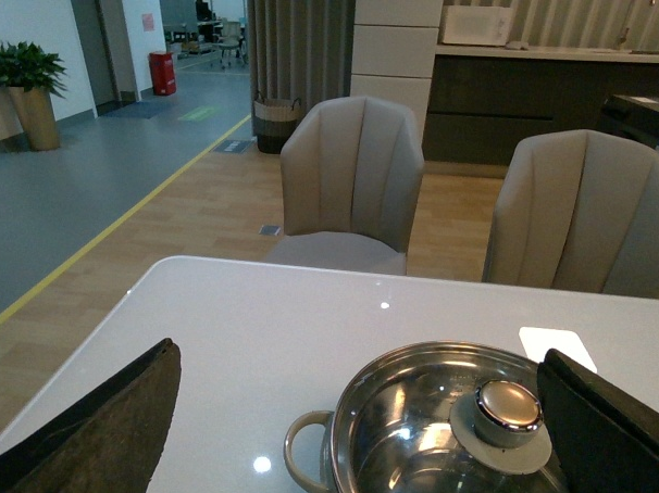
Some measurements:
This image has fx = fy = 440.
Quick one: fingertip distance to the pot at (395, 460)?
A. 358mm
B. 199mm
A. 358mm
